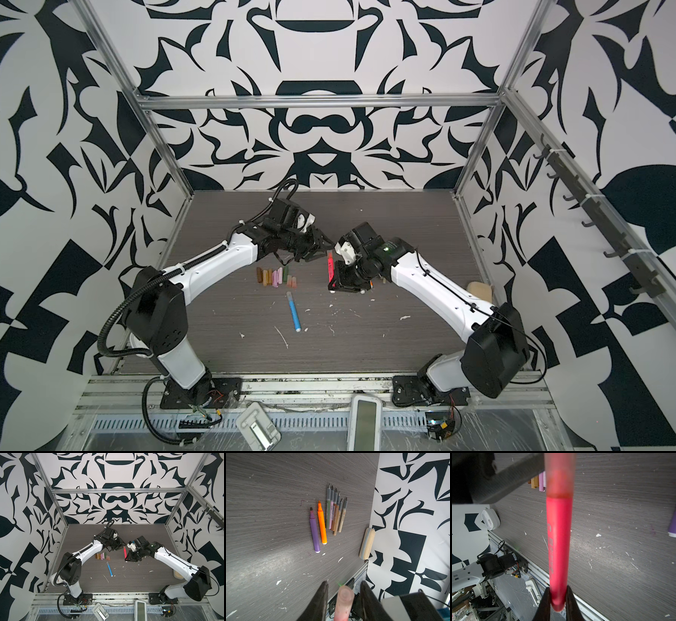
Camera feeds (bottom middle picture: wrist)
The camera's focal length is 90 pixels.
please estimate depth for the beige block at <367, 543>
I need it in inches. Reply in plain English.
The z-distance from the camera to the beige block at <367, 543> is 20.8 in.
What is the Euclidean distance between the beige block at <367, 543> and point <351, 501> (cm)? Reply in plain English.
Straight-line distance, the beige block at <367, 543> to point <351, 501>: 25.4 cm.
